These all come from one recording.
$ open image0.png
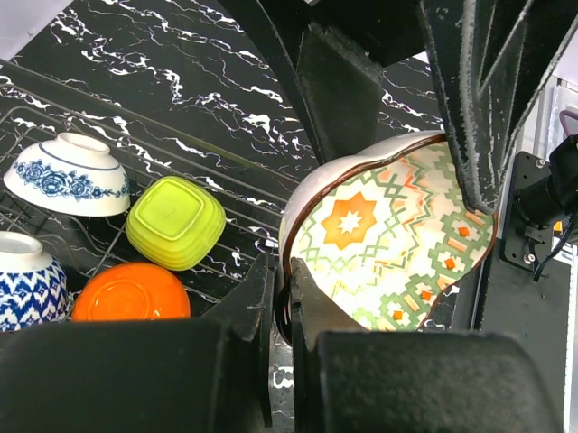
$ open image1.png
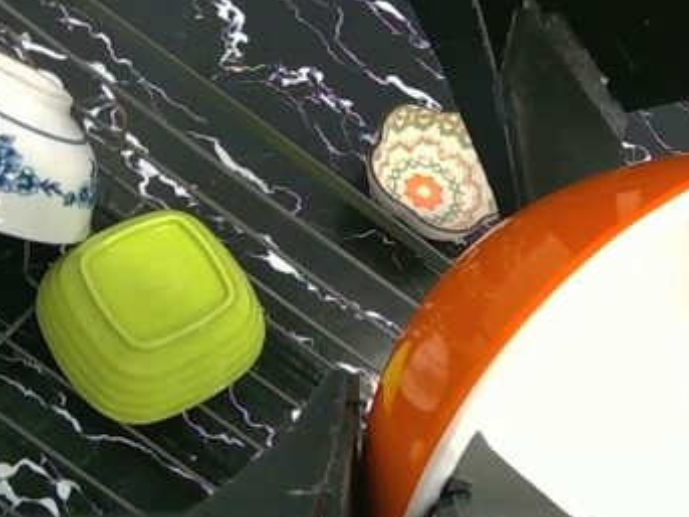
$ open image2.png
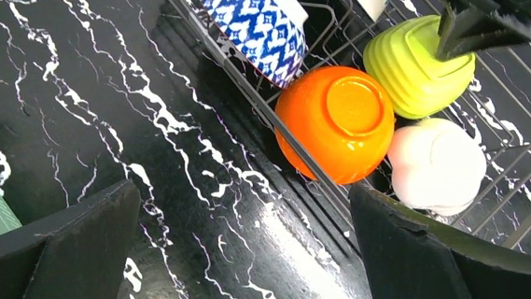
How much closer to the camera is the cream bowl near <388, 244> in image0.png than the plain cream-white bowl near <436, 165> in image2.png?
15.8cm

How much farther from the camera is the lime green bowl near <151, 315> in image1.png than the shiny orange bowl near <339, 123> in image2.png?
6.0cm

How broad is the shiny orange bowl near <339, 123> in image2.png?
10.4cm

